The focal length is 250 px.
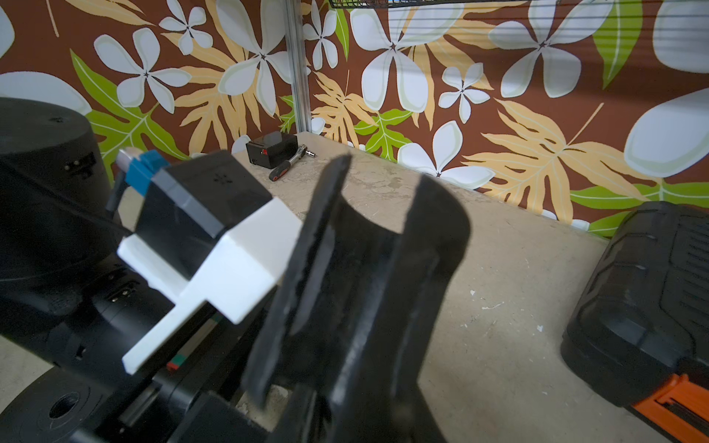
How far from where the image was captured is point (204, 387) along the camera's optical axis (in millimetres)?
106

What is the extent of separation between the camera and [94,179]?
11.3 centimetres

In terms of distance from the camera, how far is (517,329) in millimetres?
268

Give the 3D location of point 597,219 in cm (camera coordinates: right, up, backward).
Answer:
(40.8, 0.2, -41.5)

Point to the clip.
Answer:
(363,244)

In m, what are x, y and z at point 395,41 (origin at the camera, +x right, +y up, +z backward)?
(0.090, 0.352, -0.524)

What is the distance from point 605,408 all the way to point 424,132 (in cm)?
49.0

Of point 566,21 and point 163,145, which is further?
point 163,145

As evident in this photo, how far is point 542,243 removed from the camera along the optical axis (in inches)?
14.80

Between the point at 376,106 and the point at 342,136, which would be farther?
the point at 342,136

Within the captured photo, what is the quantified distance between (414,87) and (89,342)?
0.588 metres

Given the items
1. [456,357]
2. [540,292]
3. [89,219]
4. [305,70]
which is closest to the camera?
[89,219]

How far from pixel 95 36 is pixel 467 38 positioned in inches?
25.91

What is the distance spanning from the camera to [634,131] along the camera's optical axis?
0.348 meters

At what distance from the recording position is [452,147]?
53.5cm

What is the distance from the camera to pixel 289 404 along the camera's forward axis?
63 millimetres

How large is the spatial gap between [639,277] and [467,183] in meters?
0.343

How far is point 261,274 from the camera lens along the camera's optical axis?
0.241 ft
